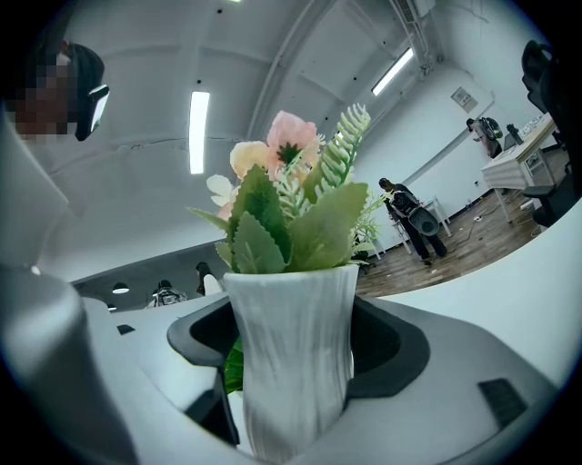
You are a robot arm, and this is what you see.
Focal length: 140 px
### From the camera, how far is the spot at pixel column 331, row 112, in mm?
2582 millimetres.

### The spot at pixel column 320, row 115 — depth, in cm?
260.9 centimetres.

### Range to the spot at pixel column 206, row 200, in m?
3.170 metres.

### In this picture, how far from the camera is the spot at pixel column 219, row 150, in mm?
2455 millimetres.

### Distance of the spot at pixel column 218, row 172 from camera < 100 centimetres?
No.

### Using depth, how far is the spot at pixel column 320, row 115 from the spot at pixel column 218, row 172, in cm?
275.1 centimetres.

